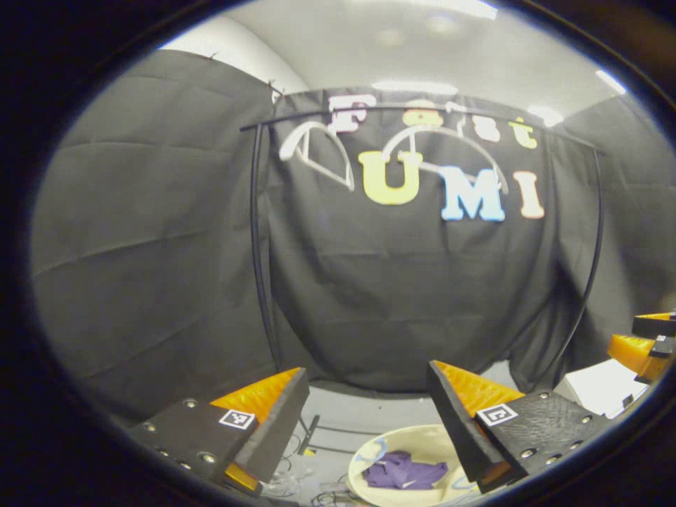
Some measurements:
**Question:** closer to camera: pixel (272,340) or pixel (308,112)?
A. pixel (308,112) B. pixel (272,340)
**Answer:** A

**Question:** Depth to pixel (248,343), please.
A. 102.2 cm B. 306.5 cm C. 147.4 cm D. 212.5 cm
**Answer:** A

**Question:** Need the closer of pixel (314,193) and pixel (201,297) to the camera.
A. pixel (201,297) B. pixel (314,193)
**Answer:** A

**Question:** how far away is pixel (369,252) from the camera in this shot
A. 57.7 cm B. 102.6 cm C. 182.7 cm D. 32.4 cm
**Answer:** B

